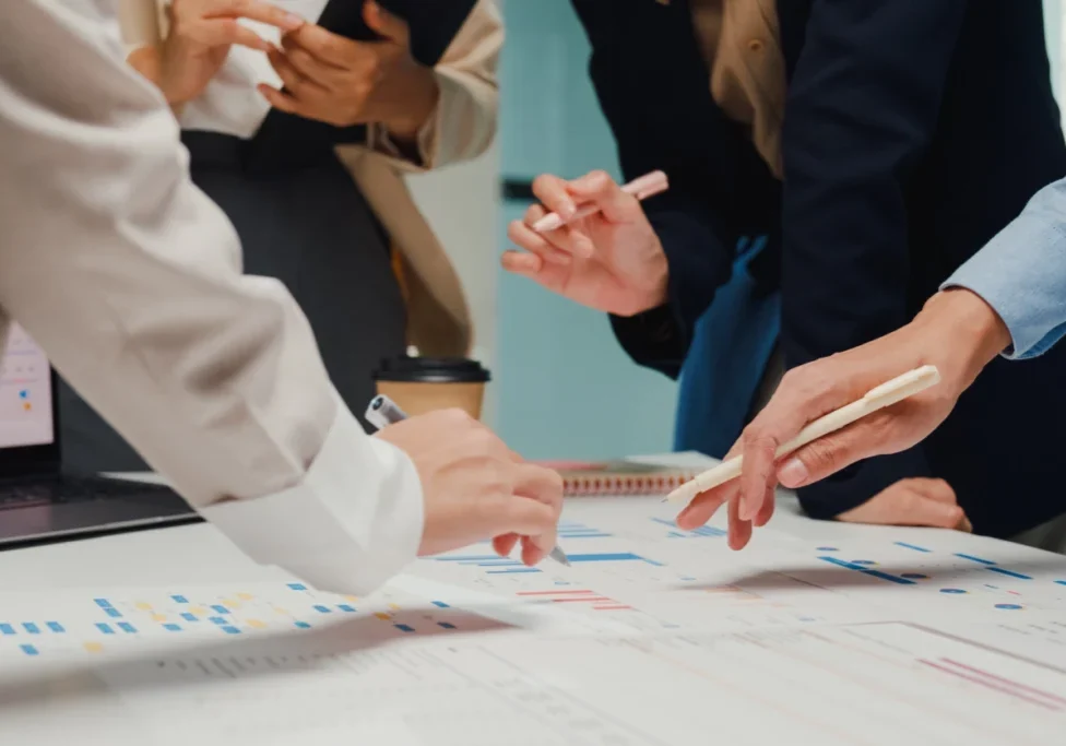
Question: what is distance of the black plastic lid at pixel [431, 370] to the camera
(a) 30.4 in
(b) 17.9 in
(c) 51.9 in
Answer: c

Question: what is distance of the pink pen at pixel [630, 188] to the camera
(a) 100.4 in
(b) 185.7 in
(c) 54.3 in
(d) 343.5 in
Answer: c

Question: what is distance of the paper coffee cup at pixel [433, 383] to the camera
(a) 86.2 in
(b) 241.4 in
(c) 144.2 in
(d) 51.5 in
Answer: d

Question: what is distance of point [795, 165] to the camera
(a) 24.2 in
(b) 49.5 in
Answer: b

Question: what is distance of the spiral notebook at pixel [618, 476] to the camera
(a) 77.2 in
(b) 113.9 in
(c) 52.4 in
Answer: c

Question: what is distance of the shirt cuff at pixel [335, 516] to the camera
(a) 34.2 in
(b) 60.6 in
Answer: a

